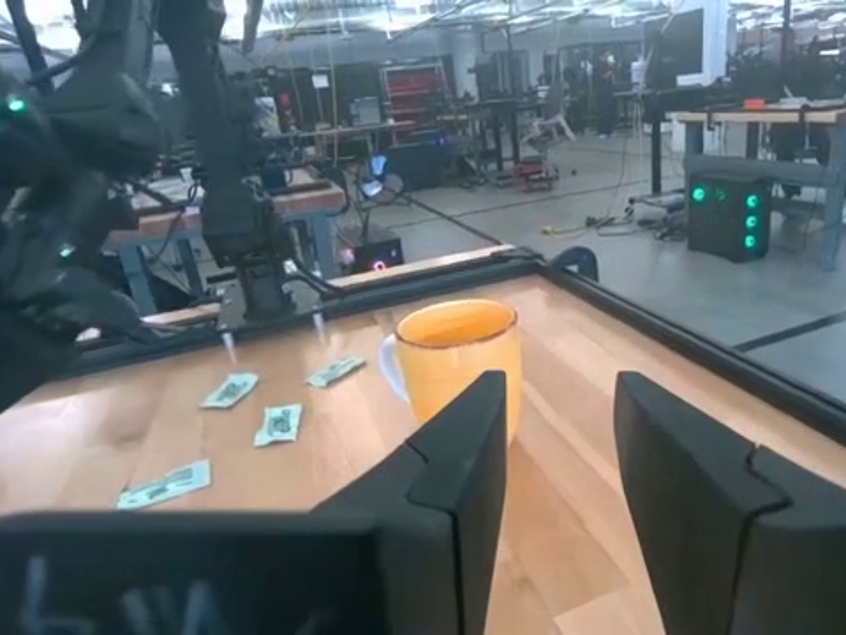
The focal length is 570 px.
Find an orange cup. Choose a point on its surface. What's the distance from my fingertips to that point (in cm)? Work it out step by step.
Where the fingertips would meet: at (562, 414), depth: about 10.9 cm
Orange cup: at (459, 362), depth: about 37.3 cm
Forward = object depth - fingertip depth = 37.3 - 10.9 = 26.4 cm
Right of the fingertips: about -4.2 cm
Down from the fingertips: about 1.1 cm
Straight-line distance = sqrt(forward^2 + right^2 + down^2) = sqrt(26.4^2 + (-4.2)^2 + 1.1^2) = 26.8 cm
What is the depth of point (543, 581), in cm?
30.6
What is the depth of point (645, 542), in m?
0.089
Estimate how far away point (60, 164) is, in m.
0.377
